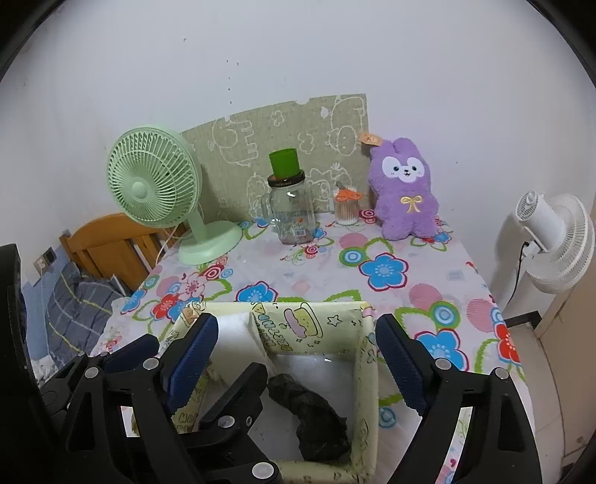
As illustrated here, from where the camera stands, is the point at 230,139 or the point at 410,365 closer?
the point at 410,365

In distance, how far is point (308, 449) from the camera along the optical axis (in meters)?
0.137

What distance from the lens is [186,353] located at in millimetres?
77

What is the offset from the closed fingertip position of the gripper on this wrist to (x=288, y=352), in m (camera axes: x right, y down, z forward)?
(-0.010, 0.074, 0.114)

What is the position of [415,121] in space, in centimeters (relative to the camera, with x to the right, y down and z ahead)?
(26.6, -29.8, 39.8)

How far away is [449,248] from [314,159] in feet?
1.142

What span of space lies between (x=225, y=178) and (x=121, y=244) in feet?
1.771

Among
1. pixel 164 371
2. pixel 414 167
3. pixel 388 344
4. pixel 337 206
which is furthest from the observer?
pixel 337 206

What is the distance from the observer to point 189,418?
0.597 ft

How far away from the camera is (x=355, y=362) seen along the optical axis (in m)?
0.210

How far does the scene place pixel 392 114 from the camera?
401mm

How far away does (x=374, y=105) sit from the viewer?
39.7 cm

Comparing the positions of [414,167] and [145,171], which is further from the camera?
[414,167]

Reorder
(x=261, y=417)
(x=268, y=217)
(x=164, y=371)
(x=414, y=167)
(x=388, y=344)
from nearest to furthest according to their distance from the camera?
(x=164, y=371) → (x=388, y=344) → (x=261, y=417) → (x=414, y=167) → (x=268, y=217)

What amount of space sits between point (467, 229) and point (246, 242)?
1.992 ft

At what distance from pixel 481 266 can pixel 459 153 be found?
40.4cm

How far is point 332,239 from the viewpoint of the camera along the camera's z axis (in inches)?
18.01

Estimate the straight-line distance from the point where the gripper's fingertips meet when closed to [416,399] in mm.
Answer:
81

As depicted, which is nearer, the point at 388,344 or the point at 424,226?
the point at 388,344

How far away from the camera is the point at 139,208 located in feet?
1.166

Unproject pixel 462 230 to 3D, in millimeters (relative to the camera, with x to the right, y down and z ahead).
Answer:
(475, -71, 529)

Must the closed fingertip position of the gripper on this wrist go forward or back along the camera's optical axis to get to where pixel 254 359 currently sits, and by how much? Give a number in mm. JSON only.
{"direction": "forward", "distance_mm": 78}

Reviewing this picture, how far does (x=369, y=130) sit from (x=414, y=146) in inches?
4.16

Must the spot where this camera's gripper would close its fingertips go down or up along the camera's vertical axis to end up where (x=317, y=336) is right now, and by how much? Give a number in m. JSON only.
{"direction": "down", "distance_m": 0.045}

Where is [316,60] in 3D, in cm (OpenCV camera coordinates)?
(4.3, -40.9, 35.2)

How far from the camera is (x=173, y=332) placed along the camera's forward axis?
0.659 ft

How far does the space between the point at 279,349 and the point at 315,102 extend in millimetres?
470
